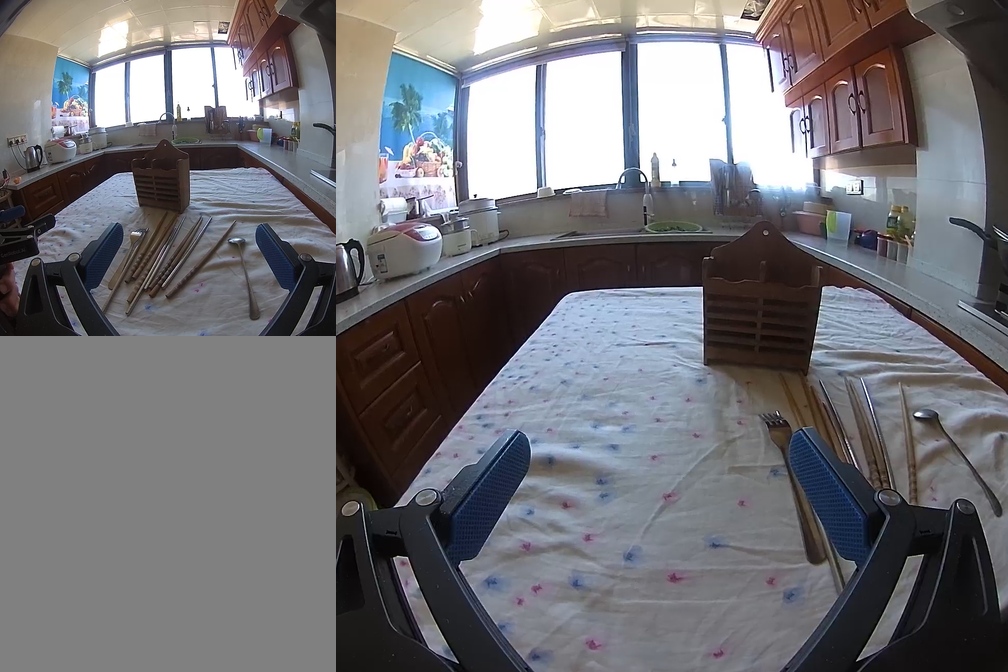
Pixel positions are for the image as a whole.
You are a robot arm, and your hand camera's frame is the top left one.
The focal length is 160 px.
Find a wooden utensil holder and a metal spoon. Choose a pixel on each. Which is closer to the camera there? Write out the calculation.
Wooden utensil holder: pixel (161, 178), depth ≈ 39.9 cm
Metal spoon: pixel (244, 268), depth ≈ 21.3 cm
Depths: 21.3 < 39.9
Closer: metal spoon
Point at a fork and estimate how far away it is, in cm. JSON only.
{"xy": [131, 249], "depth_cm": 27.5}
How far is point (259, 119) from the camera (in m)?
1.894
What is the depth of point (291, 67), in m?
0.688
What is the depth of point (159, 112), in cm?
214.9
